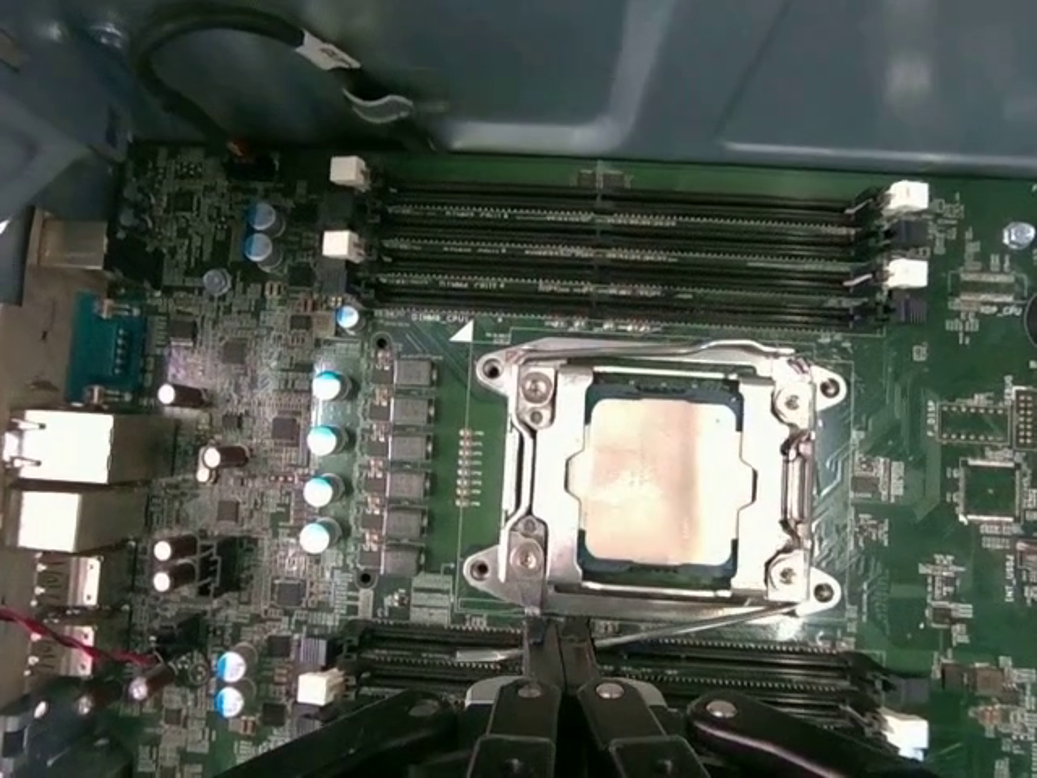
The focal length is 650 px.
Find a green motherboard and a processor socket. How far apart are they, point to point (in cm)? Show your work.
Green motherboard: pixel (927, 453), depth ≈ 17.7 cm
Processor socket: pixel (660, 457), depth ≈ 17.1 cm
Gap across the image ≈ 7.6 cm
Depth gap = 17.7 - 17.1 = 0.6 cm
Total distance = √(gap across the image² + depth gap²) = √(7.6² + 0.6²) = 7.6 cm
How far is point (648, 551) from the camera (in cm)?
16.9
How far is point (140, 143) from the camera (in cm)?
18.9
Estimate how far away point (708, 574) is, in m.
0.172
